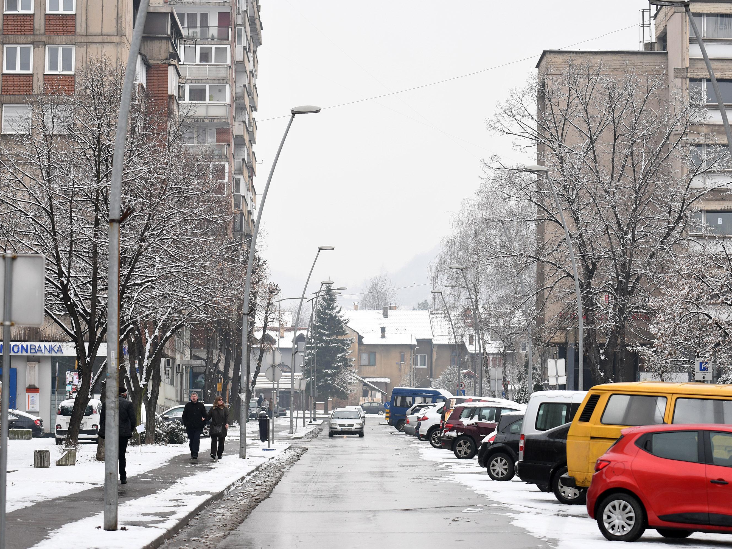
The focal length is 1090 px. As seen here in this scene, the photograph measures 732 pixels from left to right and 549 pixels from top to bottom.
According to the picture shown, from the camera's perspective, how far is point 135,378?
34592 mm

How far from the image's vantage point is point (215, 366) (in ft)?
201

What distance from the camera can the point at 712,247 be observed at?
47519mm

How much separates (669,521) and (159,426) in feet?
87.2

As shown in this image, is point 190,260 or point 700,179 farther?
point 700,179

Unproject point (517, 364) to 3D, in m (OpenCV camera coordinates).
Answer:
(9.36, 5.57, 67.51)

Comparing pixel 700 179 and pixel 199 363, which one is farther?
pixel 199 363

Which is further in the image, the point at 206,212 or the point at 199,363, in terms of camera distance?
the point at 199,363

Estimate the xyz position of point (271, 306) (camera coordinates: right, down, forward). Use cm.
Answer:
(-498, 168, 5716)

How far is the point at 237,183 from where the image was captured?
3007 inches

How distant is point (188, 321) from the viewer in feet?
122

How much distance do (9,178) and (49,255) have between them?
2113 millimetres

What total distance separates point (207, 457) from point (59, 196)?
7914 millimetres

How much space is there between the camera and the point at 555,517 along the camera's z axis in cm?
1527

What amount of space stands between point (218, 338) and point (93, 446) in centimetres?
2598

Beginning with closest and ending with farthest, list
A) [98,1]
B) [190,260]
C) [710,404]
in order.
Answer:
[710,404], [190,260], [98,1]

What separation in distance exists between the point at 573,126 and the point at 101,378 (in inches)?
910

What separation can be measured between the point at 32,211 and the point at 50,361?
1017 inches

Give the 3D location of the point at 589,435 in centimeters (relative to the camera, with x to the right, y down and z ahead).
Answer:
(314, 226, 1535)

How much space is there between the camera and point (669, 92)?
5066cm

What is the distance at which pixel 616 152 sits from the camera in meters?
42.8

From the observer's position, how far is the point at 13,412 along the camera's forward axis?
44497 millimetres

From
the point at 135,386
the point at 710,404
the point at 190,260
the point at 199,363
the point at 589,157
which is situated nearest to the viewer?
the point at 710,404
